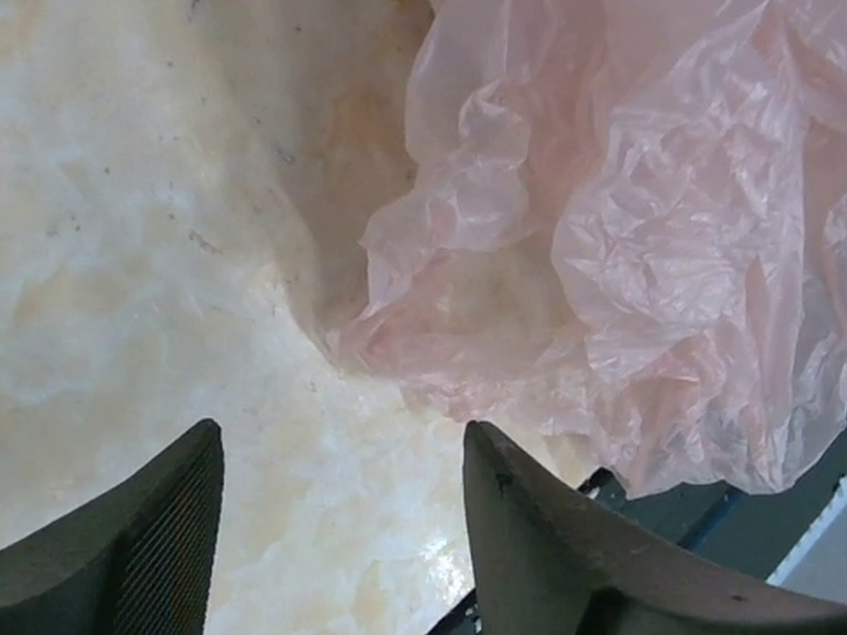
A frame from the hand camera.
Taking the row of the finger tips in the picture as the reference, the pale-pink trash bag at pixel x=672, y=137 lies above it.
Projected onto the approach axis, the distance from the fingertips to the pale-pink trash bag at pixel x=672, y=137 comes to 8.4 cm.
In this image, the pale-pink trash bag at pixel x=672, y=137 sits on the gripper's right.
